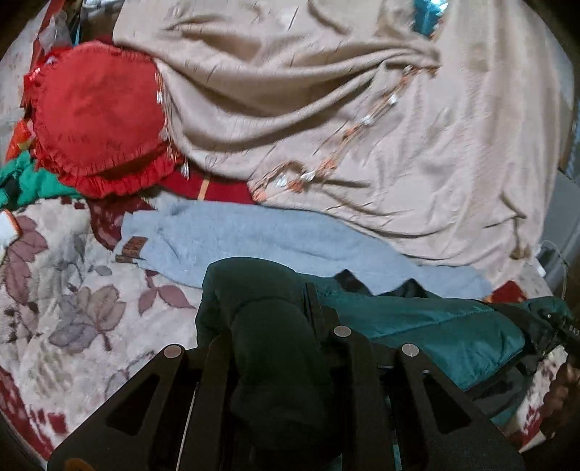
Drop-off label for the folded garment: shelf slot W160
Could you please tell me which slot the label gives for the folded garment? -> Slot W160
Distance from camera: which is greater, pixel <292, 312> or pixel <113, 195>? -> Pixel <113, 195>, by depth.
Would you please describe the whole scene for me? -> Various fabrics and garments are spread over a surface covered in a floral-patterned cloth. A dark green item is in the foreground at the black gripper, with a light blue piece behind it. Further back are a large beige cloth and a round red item with a ruffled edge.
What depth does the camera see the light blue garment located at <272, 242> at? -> Somewhere near 14 in.
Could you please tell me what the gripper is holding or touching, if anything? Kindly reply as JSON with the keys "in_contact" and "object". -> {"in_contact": true, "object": "dark green fabric item"}
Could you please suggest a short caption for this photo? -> Gripper handling dark green fabric among clothes
